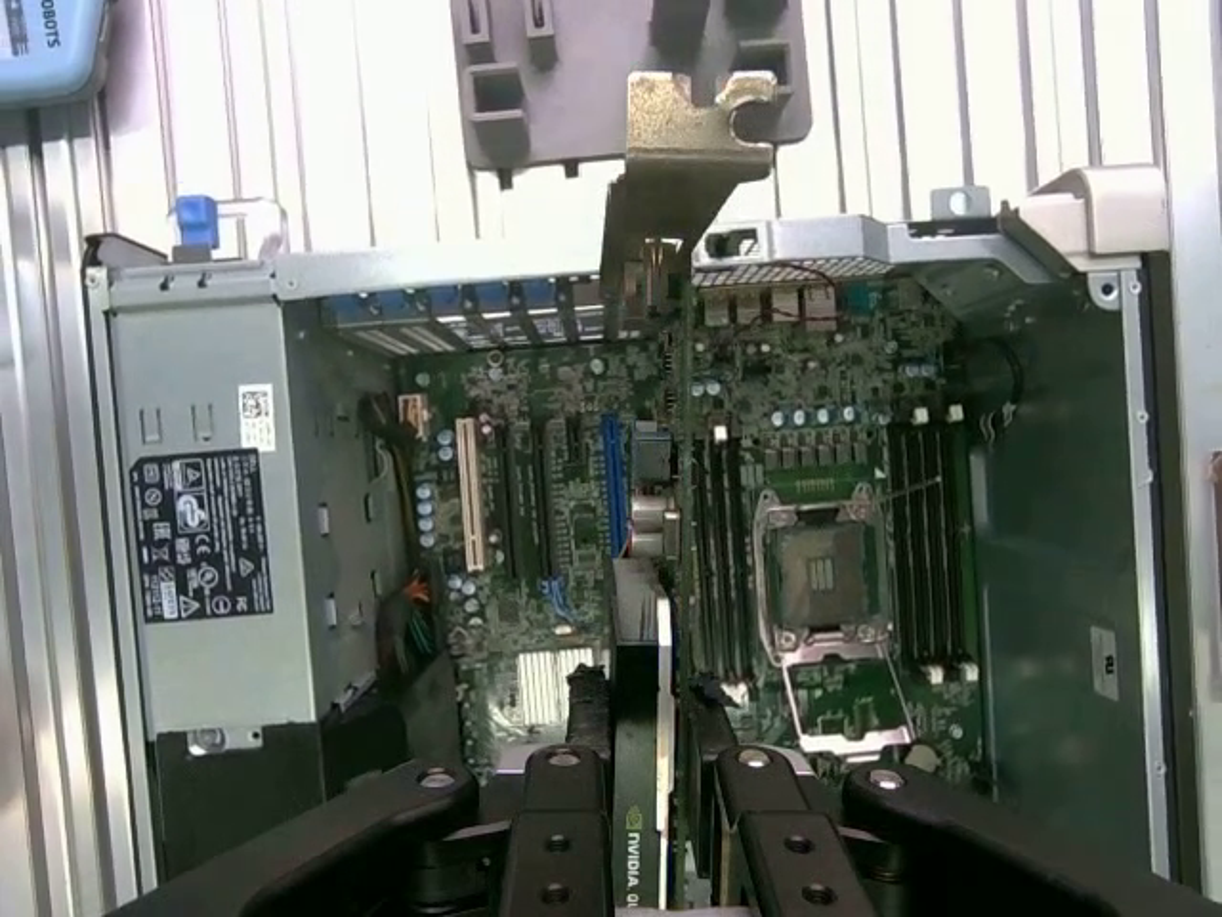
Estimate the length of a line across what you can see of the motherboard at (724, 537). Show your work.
Actual size ≈ 31.7 cm
Endpoints: (421, 554), (968, 524)
Apparent size = √((968 - 421)² + (554 - 524)²) = 548 px
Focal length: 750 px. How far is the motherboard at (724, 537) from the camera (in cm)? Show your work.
Distance = focal length × actual size / apparent size = 750 × 31.7 / 548 = 43.4 cm
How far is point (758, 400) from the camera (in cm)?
43.4
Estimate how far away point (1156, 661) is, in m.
0.29
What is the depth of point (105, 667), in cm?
45.0
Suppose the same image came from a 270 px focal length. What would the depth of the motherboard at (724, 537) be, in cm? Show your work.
Distance = focal length × actual size / apparent size = 270 × 31.7 / 548 = 15.6 cm
